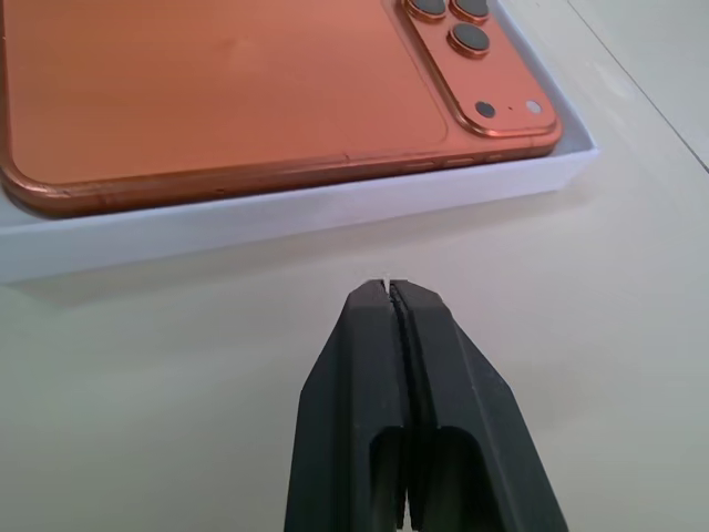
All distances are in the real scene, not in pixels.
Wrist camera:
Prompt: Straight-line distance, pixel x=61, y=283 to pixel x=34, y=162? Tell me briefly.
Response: About 3.1 cm.

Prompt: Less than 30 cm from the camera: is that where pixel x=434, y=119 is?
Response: Yes

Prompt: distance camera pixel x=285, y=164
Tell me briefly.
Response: Approximately 12.5 cm.

